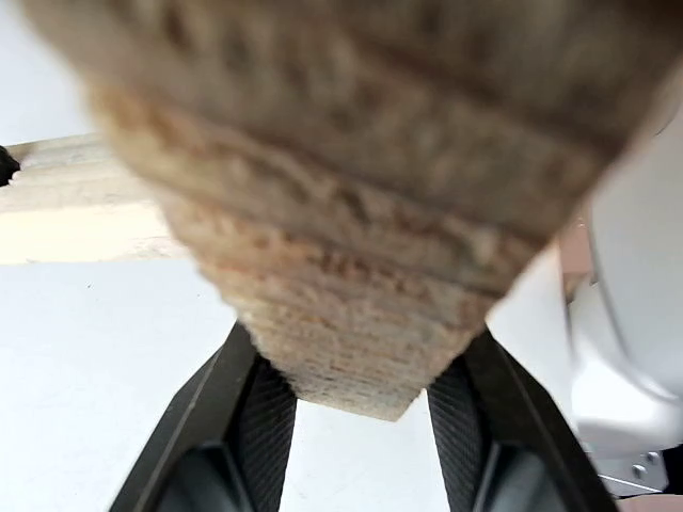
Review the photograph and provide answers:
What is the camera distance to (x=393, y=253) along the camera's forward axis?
1.75 inches

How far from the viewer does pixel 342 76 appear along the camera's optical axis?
0.031 metres

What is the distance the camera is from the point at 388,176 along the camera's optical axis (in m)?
0.037

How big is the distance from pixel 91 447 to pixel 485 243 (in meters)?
0.191

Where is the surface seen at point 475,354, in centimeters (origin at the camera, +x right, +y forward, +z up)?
(2.5, 6.5, -1.6)

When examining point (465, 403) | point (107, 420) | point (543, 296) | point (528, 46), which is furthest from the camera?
point (543, 296)

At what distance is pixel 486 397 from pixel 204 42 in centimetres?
6.5

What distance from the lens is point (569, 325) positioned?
0.698 ft

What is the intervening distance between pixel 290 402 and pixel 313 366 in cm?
1.6

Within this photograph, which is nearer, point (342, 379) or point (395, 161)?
point (395, 161)

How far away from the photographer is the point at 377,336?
57 mm

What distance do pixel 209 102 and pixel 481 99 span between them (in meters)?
0.027

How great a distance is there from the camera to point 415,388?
70mm

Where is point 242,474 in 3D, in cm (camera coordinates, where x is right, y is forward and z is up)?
(-1.9, 5.8, -3.5)

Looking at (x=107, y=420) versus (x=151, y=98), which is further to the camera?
(x=107, y=420)

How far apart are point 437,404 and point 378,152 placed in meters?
0.059

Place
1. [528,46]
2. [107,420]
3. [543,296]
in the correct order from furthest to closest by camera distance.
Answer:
[543,296] > [107,420] > [528,46]

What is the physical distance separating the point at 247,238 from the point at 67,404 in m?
0.181

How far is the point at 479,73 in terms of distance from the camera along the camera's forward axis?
3.0 centimetres

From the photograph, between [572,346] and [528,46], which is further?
[572,346]

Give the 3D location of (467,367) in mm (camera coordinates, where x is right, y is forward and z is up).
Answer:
(23, 63, -18)

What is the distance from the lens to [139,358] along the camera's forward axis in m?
0.175

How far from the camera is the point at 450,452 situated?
67 millimetres
